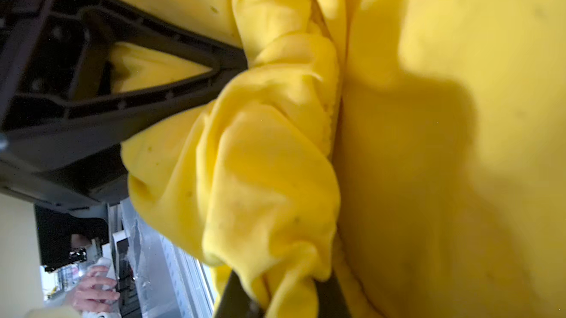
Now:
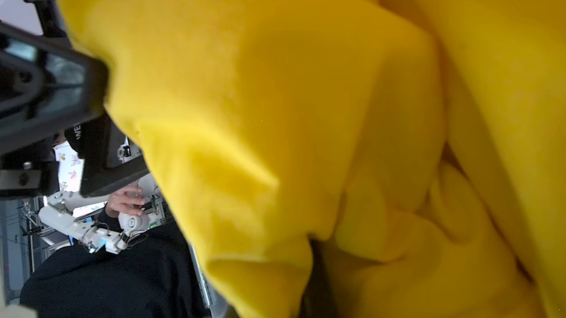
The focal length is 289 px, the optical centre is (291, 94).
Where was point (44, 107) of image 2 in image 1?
moved
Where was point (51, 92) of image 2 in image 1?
moved
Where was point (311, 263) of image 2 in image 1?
moved
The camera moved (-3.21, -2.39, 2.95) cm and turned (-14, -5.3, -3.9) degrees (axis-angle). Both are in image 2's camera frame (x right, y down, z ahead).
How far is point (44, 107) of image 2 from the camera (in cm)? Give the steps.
In image 1: it moved, so can't triangulate
Depth ≈ 7.9 cm
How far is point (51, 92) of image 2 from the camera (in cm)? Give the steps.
In image 1: it moved, so can't triangulate
Depth ≈ 7.8 cm
